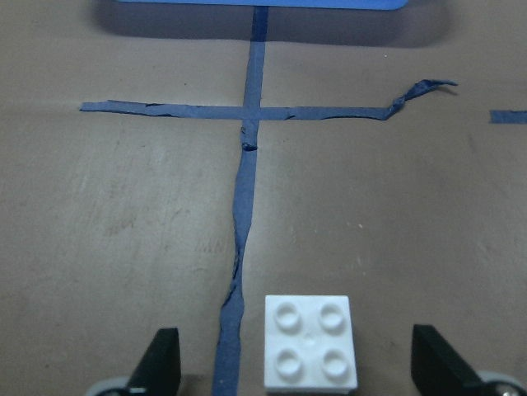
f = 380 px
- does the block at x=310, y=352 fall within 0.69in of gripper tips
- No
